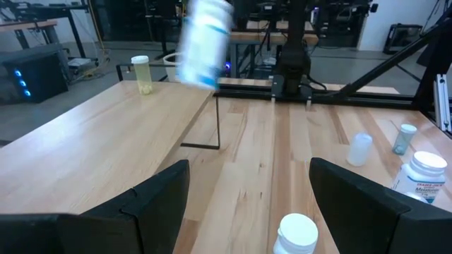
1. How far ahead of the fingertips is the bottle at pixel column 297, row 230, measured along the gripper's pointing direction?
0.090 m.
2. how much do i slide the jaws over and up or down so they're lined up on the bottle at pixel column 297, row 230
0.062 m right; 0.124 m down.
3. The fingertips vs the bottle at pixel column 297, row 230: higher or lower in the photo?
Higher.
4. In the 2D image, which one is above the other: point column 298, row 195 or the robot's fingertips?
The robot's fingertips.
